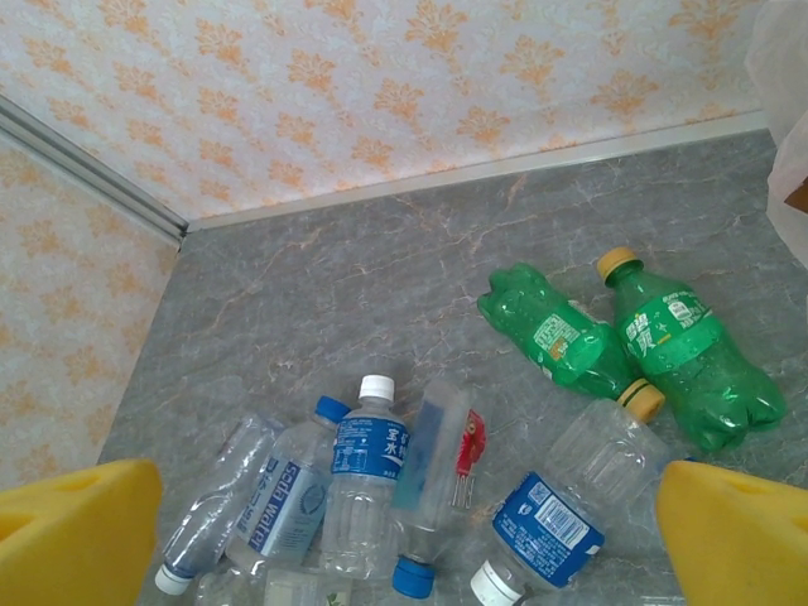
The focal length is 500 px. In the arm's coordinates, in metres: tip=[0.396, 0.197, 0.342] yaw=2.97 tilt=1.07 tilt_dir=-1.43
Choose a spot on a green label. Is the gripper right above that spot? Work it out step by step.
Green label: at (652, 340)
Going straight down, the gripper lands at: (634, 560)
Offset right in the image ≈ 0.047 m
Offset up in the image ≈ 0.132 m
Image right, in the arm's axes = (cos(yaw), sin(yaw)) = (cos(2.97), sin(2.97)) = (-0.985, 0.171)
Image up, in the arm's axes = (-sin(yaw), cos(yaw)) = (-0.171, -0.985)
Move = offset right · image right + offset up · image up = 0.047 · (-0.985, 0.171) + 0.132 · (-0.171, -0.985) = (-0.069, -0.122) m
Target = tip + move = (0.396, 0.197) + (-0.069, -0.122) = (0.327, 0.075) m
Length of the move = √((-0.069)² + (-0.122)²) = 0.140 m
Lined up (within 0.02 m)? 0.140 ≥ 0.02, so no
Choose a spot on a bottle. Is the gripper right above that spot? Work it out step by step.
Bottle: at (722, 397)
Going straight down, the gripper lands at: (634, 560)
Offset right in the image ≈ 0.077 m
Offset up in the image ≈ 0.087 m
Image right, in the arm's axes = (cos(yaw), sin(yaw)) = (cos(2.97), sin(2.97)) = (-0.985, 0.171)
Image up, in the arm's axes = (-sin(yaw), cos(yaw)) = (-0.171, -0.985)
Move = offset right · image right + offset up · image up = 0.077 · (-0.985, 0.171) + 0.087 · (-0.171, -0.985) = (-0.091, -0.073) m
Target = tip + move = (0.396, 0.197) + (-0.091, -0.073) = (0.305, 0.124) m
Length of the move = √((-0.091)² + (-0.073)²) = 0.117 m
Lined up (within 0.02 m)? 0.117 ≥ 0.02, so no
